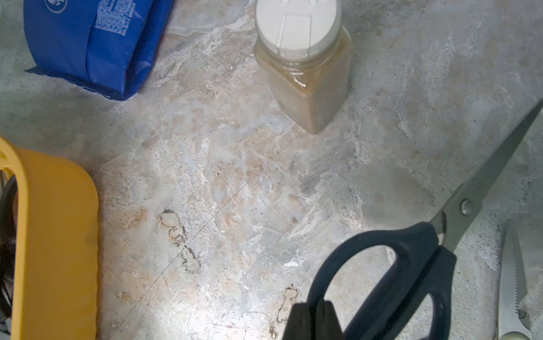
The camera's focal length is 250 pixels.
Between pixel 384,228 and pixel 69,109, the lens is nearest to pixel 384,228.
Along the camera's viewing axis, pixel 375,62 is 20.6 centimetres out.
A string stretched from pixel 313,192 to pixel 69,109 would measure 23.0 centimetres.
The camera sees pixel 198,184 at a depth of 22.2 centimetres.
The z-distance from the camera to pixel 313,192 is 20.3 centimetres.
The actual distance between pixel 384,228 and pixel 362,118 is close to 8.6 centimetres.
